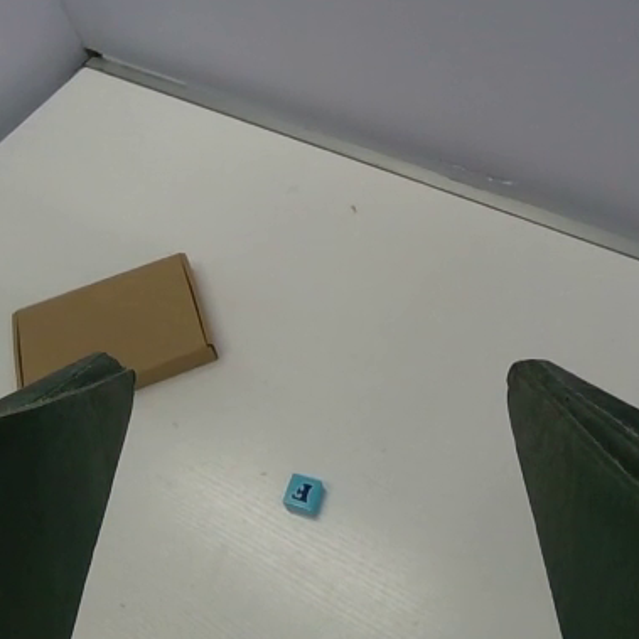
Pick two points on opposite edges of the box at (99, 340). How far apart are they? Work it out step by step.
Actual size ~ 20.0 cm
Edges: (17, 369), (199, 307)
Size in the image = sqrt((199 - 17)**2 + (369 - 307)**2) = 192 px
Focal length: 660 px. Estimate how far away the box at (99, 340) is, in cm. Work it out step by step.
Depth = focal length * actual size / size in the image = 660 * 20.0 / 192 = 68.8 cm
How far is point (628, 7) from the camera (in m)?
0.56
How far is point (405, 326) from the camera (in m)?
0.71
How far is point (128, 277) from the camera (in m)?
0.74
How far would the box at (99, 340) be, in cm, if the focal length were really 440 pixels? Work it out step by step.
Depth = focal length * actual size / size in the image = 440 * 20.0 / 192 = 45.8 cm
